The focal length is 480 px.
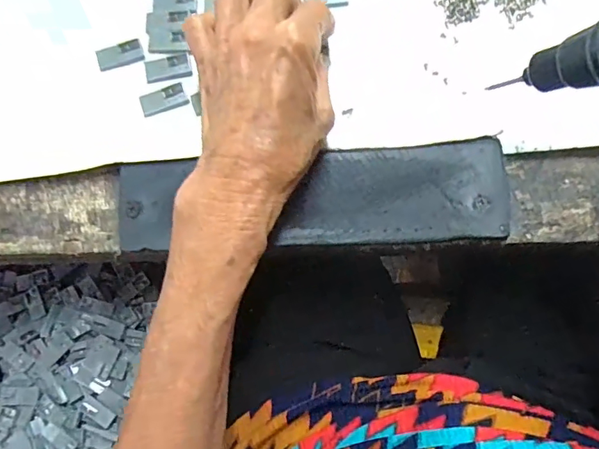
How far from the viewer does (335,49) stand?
0.293 m

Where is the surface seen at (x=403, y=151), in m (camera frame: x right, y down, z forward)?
(0.058, -0.041, 0.270)

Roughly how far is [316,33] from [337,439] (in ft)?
0.751

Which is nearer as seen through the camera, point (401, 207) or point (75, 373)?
point (401, 207)

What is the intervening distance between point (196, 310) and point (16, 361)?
26.8 cm

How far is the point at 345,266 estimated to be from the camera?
39.9cm

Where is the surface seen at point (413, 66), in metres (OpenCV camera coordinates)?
(0.069, -0.096, 0.293)

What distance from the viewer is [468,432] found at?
27.1 centimetres

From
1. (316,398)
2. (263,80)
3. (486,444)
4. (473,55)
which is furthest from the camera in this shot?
(316,398)

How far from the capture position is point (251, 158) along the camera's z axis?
0.213 metres

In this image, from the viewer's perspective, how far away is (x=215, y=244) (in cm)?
21.4

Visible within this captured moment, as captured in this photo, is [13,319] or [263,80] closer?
[263,80]

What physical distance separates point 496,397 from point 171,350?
21.9 cm

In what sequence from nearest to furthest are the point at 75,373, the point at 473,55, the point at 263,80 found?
the point at 263,80 < the point at 473,55 < the point at 75,373

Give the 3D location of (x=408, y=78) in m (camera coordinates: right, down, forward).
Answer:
(0.066, -0.088, 0.291)

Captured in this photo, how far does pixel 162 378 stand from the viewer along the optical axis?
0.216 metres

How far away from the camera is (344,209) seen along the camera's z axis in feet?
0.865

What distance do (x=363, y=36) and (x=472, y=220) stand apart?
0.431 ft

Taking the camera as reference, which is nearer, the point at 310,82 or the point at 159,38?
the point at 310,82

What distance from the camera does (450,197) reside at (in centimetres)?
26.6

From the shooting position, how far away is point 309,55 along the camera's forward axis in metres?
0.215

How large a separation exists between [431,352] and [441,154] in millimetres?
241

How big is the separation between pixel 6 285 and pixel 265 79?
0.339 m
